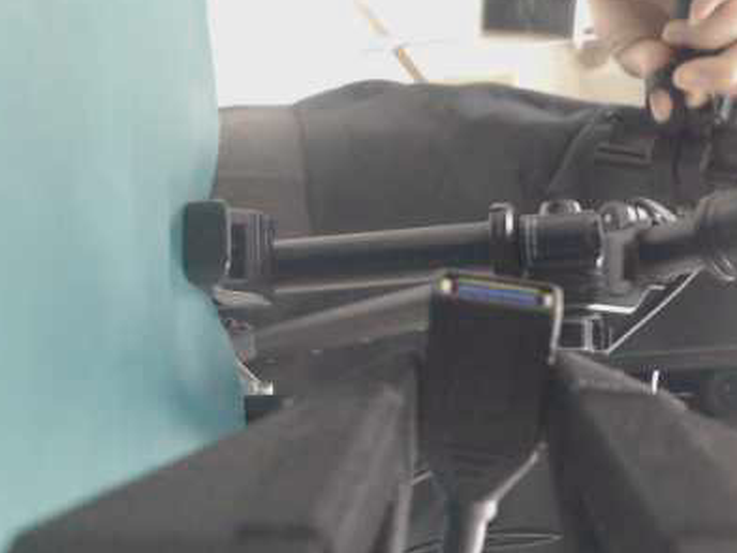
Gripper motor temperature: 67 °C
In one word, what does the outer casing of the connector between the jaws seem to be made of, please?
Plastic
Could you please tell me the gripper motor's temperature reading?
The gripper motor's temperature reading is 67 °C.
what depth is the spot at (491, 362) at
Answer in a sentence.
From where the picture was taken, the spot at (491, 362) is about 0.158 meters away.
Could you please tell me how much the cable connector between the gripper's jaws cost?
I'm sorry, but I can't tell the connector's price from a photo.
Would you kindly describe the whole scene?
Two dark gripper jaws reach in from the bottom of the view, with a cable connector between them. Behind it are dark tubes and joints next to a smooth teal surface on the left, with dark grey material further back. Someone's hand is visible at the top right, against a bright background.
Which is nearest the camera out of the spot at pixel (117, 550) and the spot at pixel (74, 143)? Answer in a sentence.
Of the spot at pixel (117, 550) and the spot at pixel (74, 143), the camera is closer to the spot at pixel (117, 550).
